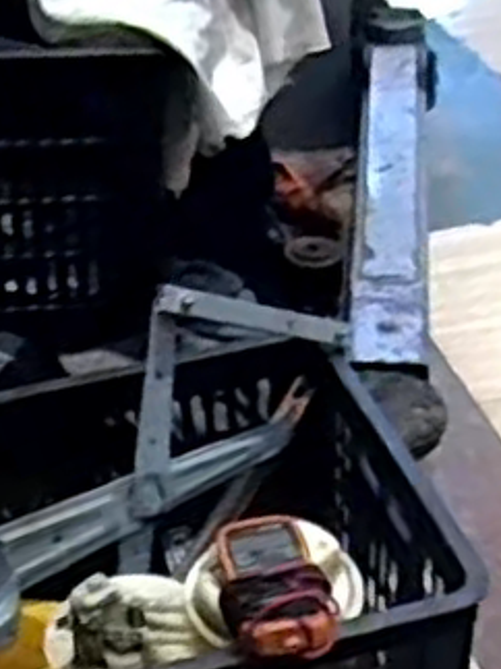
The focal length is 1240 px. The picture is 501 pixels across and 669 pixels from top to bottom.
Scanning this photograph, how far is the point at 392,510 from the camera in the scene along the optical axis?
3.164ft

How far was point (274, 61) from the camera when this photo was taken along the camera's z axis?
131.6 centimetres

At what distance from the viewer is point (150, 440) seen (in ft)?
3.138

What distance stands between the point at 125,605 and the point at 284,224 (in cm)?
87.9

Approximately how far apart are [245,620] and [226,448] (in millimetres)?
283

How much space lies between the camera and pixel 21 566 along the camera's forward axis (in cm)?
90.3

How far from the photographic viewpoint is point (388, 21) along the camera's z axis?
1.923m

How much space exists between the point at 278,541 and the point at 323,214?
1.016 meters

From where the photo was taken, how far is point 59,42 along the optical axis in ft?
3.620

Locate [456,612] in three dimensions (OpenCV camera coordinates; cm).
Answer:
(13.3, 18.0, 80.9)

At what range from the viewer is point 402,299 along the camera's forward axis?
1.437m

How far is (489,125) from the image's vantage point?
7.043 feet

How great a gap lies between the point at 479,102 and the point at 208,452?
136.0 cm

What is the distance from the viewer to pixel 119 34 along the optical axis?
1.088m

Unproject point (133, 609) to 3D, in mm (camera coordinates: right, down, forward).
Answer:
(-83, 195, 865)

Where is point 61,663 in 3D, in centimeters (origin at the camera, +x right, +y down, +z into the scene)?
(-13.2, 23.0, 84.8)
